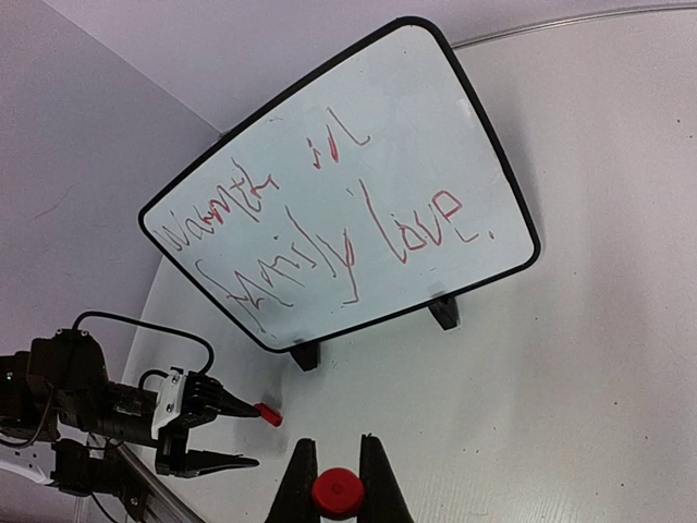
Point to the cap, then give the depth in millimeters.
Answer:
(268, 413), 388 millimeters

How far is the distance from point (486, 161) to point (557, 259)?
0.389ft

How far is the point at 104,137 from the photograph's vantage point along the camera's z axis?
2.238 ft

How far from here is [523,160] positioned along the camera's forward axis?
1.102 ft

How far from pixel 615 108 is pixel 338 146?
0.972 ft

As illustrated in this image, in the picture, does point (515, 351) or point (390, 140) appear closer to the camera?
point (390, 140)

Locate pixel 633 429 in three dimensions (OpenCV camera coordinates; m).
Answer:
(0.207, 0.119, 0.189)

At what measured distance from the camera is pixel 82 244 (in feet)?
2.133

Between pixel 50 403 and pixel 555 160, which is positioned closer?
pixel 50 403

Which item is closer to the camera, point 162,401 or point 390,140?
point 390,140

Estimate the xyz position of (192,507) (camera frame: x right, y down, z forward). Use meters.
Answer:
(-0.204, 0.336, 0.407)

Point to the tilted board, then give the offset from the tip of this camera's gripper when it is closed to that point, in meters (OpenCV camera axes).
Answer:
(513, 208), offset (0.121, -0.089, 0.154)

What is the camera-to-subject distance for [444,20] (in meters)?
0.472

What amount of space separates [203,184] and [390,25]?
18.1cm

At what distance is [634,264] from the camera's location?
0.769 ft

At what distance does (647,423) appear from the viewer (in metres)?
0.185

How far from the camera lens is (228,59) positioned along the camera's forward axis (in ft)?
2.169

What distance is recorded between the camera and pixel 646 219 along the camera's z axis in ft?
0.782

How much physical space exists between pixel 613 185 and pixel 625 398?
0.182 m
